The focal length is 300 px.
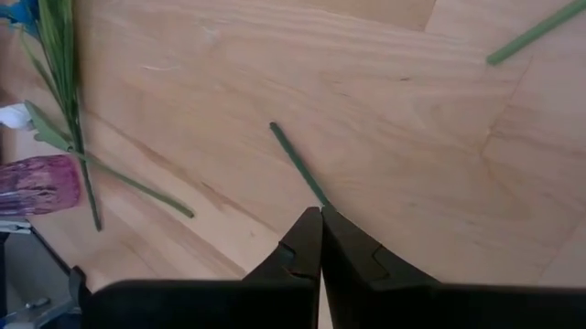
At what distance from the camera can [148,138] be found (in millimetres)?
270

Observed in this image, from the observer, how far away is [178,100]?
244 mm

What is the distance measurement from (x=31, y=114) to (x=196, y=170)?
0.862ft

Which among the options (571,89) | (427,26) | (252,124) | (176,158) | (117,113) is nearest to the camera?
(571,89)

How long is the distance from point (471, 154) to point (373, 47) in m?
0.07

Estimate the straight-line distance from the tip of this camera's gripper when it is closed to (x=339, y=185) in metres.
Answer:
0.08

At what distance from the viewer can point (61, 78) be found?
29.9 centimetres

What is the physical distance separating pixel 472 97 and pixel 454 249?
0.08 meters

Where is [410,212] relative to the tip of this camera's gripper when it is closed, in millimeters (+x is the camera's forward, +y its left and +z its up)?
(54, -54, -7)

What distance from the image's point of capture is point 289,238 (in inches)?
3.00

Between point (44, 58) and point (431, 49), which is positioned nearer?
point (431, 49)

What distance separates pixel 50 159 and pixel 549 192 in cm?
45.7

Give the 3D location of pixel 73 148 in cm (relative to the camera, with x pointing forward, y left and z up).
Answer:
(32.3, 24.3, 1.9)

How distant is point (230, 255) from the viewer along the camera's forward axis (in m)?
0.24

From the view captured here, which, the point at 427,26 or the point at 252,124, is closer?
the point at 427,26

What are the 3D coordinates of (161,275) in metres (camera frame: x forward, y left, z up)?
(0.294, 0.132, -0.110)

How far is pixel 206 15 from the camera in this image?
0.21m

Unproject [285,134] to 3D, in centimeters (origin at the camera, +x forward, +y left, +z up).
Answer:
(19.6, 0.6, 2.1)

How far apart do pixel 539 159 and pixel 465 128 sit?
0.03 meters

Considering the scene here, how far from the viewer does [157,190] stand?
0.906 ft

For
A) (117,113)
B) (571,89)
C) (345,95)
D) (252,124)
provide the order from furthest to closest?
(117,113)
(252,124)
(345,95)
(571,89)

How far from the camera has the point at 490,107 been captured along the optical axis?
0.13 m

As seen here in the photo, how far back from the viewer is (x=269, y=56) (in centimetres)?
19.5

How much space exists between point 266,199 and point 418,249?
10.5cm

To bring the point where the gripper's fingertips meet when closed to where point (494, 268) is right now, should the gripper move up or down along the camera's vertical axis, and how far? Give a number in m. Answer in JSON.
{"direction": "down", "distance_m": 0.033}

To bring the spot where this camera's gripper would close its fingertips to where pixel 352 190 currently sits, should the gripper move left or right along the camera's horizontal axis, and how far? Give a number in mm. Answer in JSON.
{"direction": "right", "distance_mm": 25}

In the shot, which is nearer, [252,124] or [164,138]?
[252,124]
